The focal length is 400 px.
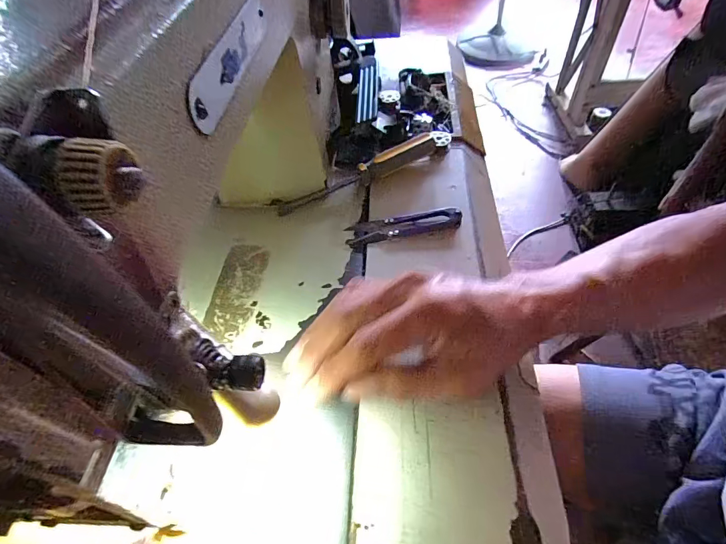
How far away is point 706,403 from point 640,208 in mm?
1003

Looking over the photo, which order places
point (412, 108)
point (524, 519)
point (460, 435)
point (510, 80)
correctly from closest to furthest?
point (524, 519), point (460, 435), point (412, 108), point (510, 80)

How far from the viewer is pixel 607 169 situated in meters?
1.457

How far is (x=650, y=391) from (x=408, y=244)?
0.290 m

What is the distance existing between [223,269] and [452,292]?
8.12 inches

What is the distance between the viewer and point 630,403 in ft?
1.279

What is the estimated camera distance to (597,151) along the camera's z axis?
4.762 feet

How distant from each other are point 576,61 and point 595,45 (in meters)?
0.119

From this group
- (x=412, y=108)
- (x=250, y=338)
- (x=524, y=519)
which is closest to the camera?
(x=524, y=519)

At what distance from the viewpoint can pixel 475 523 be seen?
0.213m

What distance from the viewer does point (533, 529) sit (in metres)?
0.211

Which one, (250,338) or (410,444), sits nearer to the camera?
(410,444)

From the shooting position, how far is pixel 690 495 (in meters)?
0.341

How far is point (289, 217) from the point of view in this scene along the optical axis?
369 millimetres

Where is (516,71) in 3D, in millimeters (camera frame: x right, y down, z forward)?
(804, -1056, 2090)

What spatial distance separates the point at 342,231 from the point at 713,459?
0.386 meters

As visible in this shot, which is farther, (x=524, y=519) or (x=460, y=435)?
(x=460, y=435)

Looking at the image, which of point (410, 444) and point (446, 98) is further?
point (446, 98)

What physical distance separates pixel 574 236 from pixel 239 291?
1330 mm

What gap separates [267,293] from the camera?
1.045 feet

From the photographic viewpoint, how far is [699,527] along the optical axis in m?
0.329

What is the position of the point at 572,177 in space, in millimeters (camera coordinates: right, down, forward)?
(801, -362, 1525)

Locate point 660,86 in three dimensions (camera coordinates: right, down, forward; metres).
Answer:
(0.895, -0.560, 1.199)
